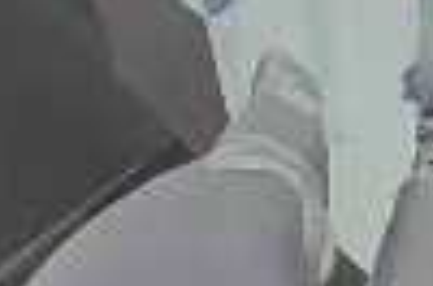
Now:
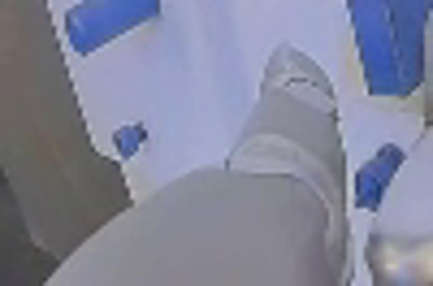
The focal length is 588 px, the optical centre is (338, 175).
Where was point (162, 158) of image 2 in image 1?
[244, 22]
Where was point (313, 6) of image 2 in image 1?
out of view
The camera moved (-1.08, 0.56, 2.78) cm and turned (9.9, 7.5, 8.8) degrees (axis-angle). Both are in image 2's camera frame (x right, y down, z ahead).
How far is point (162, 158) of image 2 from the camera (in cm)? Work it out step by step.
Same point in image 1: (244, 22)
Lens distortion: too large to triangulate
Estimated depth ≈ 28.7 cm
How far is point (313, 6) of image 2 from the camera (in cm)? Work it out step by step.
Same point in image 1: out of view, so can't triangulate
Estimated depth ≈ 18.6 cm
